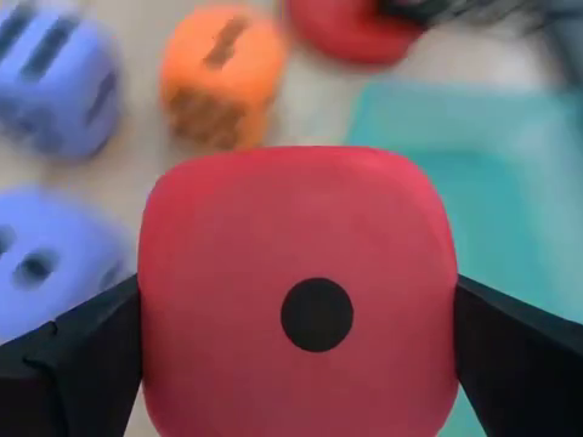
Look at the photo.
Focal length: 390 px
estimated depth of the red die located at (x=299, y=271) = 88 mm
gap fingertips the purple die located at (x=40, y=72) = 236 mm
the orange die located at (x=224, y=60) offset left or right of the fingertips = Left by 33 mm
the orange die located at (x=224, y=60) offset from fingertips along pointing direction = 202 mm
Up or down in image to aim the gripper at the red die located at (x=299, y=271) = Up
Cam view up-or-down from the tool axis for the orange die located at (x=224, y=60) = Up
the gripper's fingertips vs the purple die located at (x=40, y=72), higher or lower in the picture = Lower
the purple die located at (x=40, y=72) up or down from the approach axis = Up
